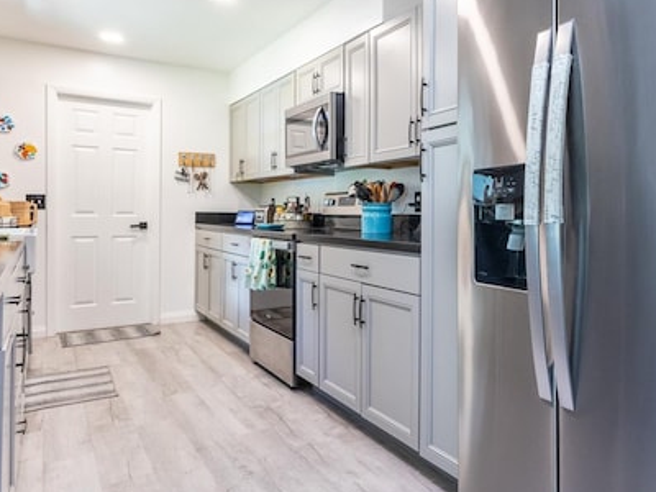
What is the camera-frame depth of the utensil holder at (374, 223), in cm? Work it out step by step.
Edge pixels: (377, 202), (377, 240)
Physical span across the view ~ 20.3 cm
Span in the image = 240 - 202 = 38 px
Focal length ~ 500 px
Distance = focal length * physical span / span in the image = 500 * 20.3 / 38 = 267.1 cm
